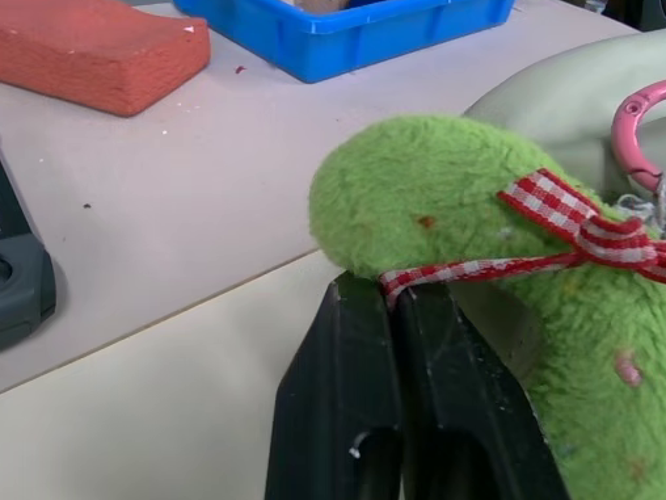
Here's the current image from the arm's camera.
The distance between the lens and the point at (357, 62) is 0.464 m.
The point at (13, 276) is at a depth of 0.213 m.
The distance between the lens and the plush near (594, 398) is 0.075 m.
